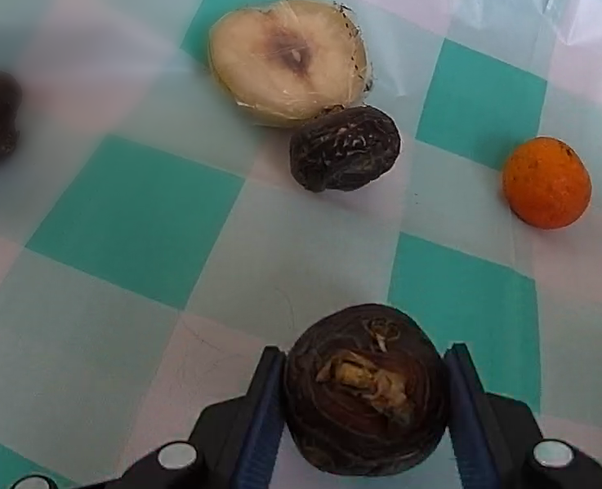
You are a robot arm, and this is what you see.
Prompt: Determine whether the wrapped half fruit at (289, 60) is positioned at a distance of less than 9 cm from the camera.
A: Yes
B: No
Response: B

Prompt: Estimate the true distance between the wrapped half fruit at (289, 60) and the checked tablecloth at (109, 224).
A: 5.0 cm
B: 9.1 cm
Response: B

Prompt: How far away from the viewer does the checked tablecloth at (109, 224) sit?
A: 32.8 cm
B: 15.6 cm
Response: B

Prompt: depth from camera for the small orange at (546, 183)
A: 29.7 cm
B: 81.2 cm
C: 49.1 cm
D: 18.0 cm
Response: D

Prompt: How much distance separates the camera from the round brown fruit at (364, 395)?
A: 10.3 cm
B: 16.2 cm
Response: A

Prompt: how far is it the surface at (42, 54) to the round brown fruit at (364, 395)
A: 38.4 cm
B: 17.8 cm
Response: B

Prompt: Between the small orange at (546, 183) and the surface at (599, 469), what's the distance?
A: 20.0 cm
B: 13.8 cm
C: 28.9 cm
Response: B

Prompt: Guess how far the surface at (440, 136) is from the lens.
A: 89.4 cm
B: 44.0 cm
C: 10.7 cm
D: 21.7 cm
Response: D

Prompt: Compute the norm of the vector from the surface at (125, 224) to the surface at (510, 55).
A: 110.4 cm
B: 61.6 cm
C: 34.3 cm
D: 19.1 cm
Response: D

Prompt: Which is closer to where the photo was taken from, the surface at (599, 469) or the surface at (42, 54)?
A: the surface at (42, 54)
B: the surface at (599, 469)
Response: B

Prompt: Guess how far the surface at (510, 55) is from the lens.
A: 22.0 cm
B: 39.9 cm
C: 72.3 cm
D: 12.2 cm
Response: A

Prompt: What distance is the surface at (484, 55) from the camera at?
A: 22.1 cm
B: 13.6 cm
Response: A

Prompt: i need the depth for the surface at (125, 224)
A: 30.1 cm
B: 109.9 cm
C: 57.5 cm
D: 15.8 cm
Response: D

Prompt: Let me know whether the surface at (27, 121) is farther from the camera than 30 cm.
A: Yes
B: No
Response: B

